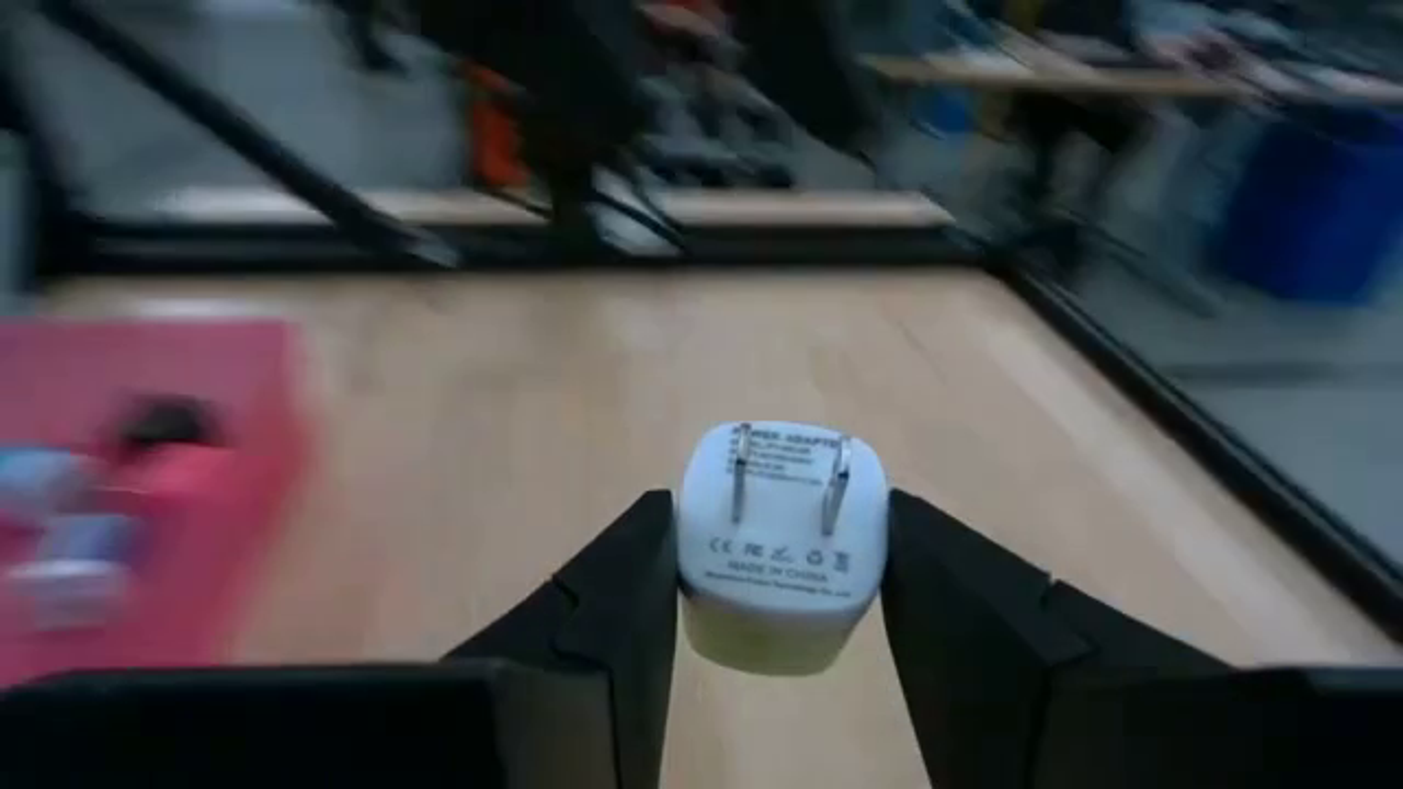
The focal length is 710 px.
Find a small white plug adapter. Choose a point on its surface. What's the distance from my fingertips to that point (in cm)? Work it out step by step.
Where the fingertips would meet: at (773, 519), depth ≈ 10.9 cm
Small white plug adapter: at (781, 540), depth ≈ 9.0 cm
Forward = object depth - fingertip depth = 9.0 - 10.9 = -1.9 cm
Right of the fingertips ≈ -0.1 cm
Down from the fingertips ≈ -0.1 cm
Straight-line distance = √(forward² + right² + down²) = √((-1.9)² + (-0.1)² + (-0.1)²) = 1.9 cm
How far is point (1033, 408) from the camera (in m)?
0.437
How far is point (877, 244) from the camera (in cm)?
59.8
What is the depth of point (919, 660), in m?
0.085
